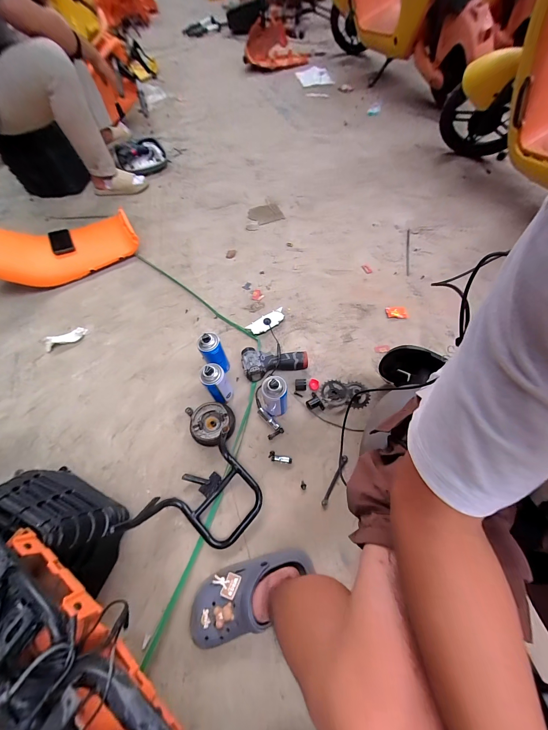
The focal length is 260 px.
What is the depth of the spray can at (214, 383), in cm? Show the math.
Opposite edges: (204, 365), (230, 399)
Real span parallel to the image plane ≈ 11.9 cm
Span in pixels = √((230 − 204)² + (399 − 365)²) = 43 px
Distance from the camera = focal length × real span ÷ span in pixels = 260 × 11.9 ÷ 43 = 72.0 cm
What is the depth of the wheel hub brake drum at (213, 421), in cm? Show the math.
Opposite edges: (189, 423), (235, 423)
Real span parallel to the image plane ≈ 13.1 cm
Span in pixels = 235 − 189 = 46 px
Distance from the camera = focal length × real span ÷ span in pixels = 260 × 13.1 ÷ 46 = 74.0 cm
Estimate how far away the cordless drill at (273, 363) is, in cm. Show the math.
Opposite edges: (242, 369), (307, 353)
Real span parallel to the image plane ≈ 21.0 cm
Span in pixels = √((307 − 242)² + (369 − 353)²) = 67 px
Distance from the camera = focal length × real span ÷ span in pixels = 260 × 21.0 ÷ 67 = 81.5 cm
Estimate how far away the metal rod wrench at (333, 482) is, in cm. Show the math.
Opposite edges: (346, 456), (323, 509)
Real span parallel to the image plane ≈ 15.1 cm
Span in pixels = √((346 − 323)² + (509 − 456)²) = 58 px
Distance from the camera = focal length × real span ÷ span in pixels = 260 × 15.1 ÷ 58 = 67.7 cm
